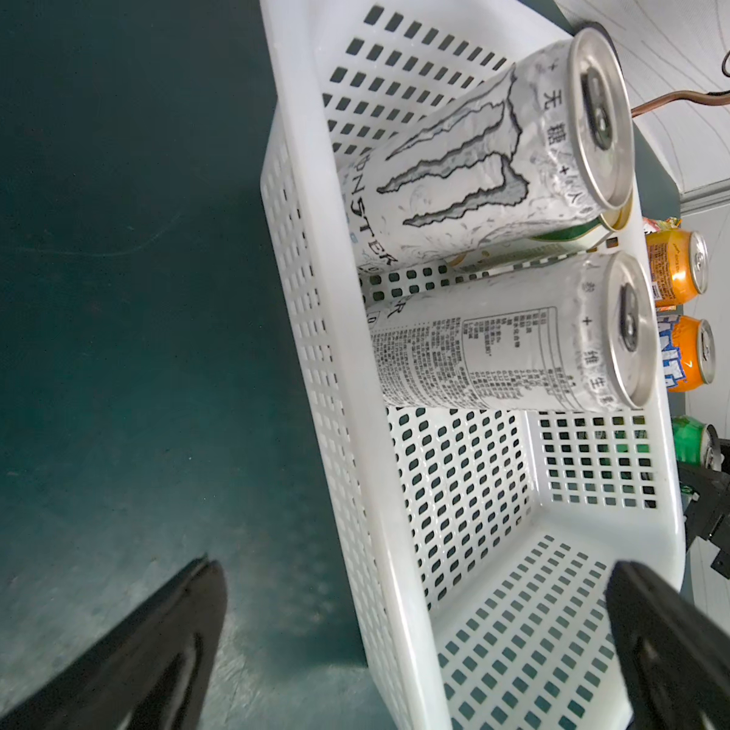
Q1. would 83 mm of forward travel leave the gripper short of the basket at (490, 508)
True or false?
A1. True

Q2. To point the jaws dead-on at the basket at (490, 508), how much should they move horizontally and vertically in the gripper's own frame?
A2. Right by 55 mm, then down by 150 mm

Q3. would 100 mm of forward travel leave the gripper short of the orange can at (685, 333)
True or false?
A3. True

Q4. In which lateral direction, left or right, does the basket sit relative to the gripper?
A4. Right

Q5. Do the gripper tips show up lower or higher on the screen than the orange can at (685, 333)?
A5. Lower

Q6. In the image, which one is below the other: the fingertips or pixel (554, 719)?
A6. Pixel (554, 719)

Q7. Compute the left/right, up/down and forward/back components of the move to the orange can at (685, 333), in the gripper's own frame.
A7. Right by 224 mm, then down by 53 mm, then forward by 250 mm

